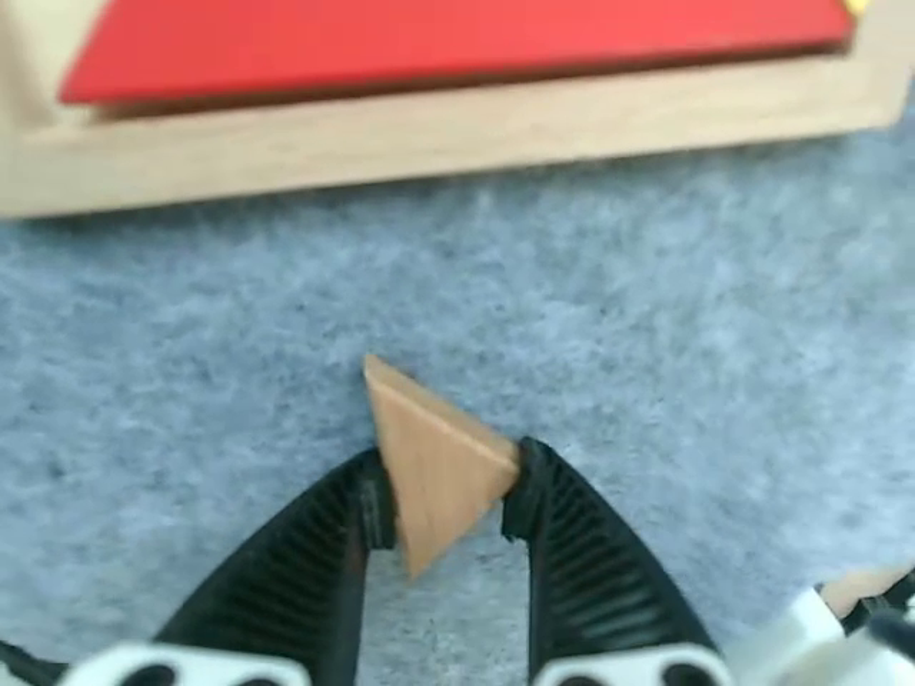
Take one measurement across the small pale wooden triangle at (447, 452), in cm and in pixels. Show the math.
Real span ≈ 2.2 cm
Edges: (385, 467), (508, 439)
Apparent span = √((508 − 385)² + (467 − 439)²) = 126 px
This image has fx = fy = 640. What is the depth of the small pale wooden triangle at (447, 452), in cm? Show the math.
Depth = focal length × real span ÷ apparent span = 640 × 2.2 ÷ 126 = 11.2 cm
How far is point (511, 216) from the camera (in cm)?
9.6
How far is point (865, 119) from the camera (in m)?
0.090
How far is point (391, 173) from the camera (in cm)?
8.4
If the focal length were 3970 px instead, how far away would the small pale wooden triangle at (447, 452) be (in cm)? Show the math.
Depth = focal length × real span ÷ apparent span = 3970 × 2.2 ÷ 126 = 69.3 cm
